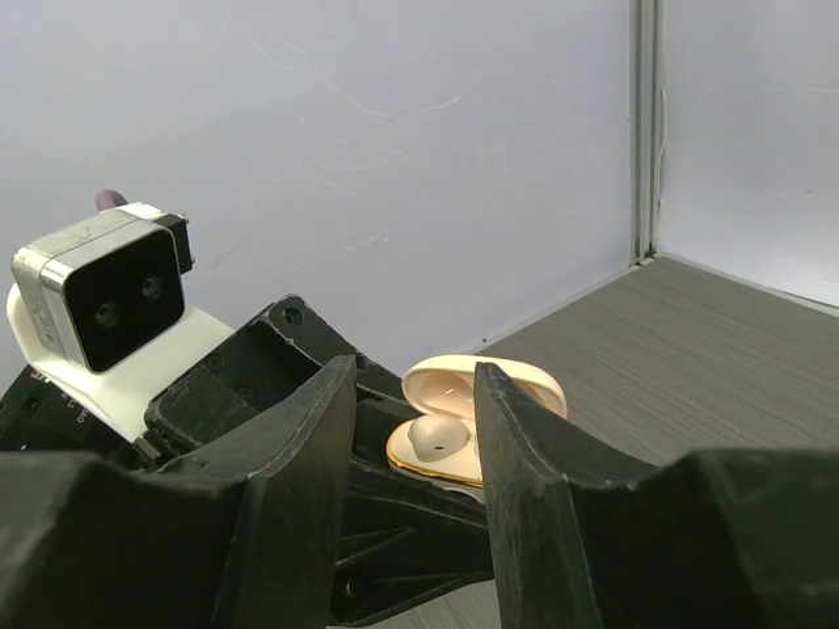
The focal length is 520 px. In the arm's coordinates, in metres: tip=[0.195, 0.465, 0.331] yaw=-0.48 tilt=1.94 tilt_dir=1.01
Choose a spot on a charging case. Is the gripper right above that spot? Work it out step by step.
Charging case: at (433, 448)
Spot straight below the gripper: (425, 425)
Offset right in the picture ≈ 0.001 m
Offset up in the picture ≈ -0.006 m
Picture right, in the arm's axes = (cos(yaw), sin(yaw)) = (cos(-0.48), sin(-0.48)) = (0.887, -0.462)
Picture up, in the arm's axes = (-sin(yaw), cos(yaw)) = (0.462, 0.887)
Move = offset right · picture right + offset up · picture up = 0.001 · (0.887, -0.462) + (-0.006) · (0.462, 0.887) = (-0.002, -0.006) m
Goal = tip + move = (0.195, 0.465) + (-0.002, -0.006) = (0.193, 0.459) m
Distance to move = √((-0.002)² + (-0.006)²) = 0.006 m
Lined up (within 0.02 m)? 0.006 < 0.02, so yes
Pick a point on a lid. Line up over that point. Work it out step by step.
Lid: at (438, 385)
Spot straight below the gripper: (425, 425)
Offset right in the picture ≈ 0.005 m
Offset up in the picture ≈ 0.010 m
Picture right, in the arm's axes = (cos(yaw), sin(yaw)) = (cos(-0.48), sin(-0.48)) = (0.887, -0.462)
Picture up, in the arm's axes = (-sin(yaw), cos(yaw)) = (0.462, 0.887)
Move = offset right · picture right + offset up · picture up = 0.005 · (0.887, -0.462) + 0.010 · (0.462, 0.887) = (0.009, 0.007) m
Goal = tip + move = (0.195, 0.465) + (0.009, 0.007) = (0.204, 0.472) m
Distance to move = √(0.009² + 0.007²) = 0.011 m
Lined up to begin with (within 0.02 m)? 0.011 < 0.02, so yes
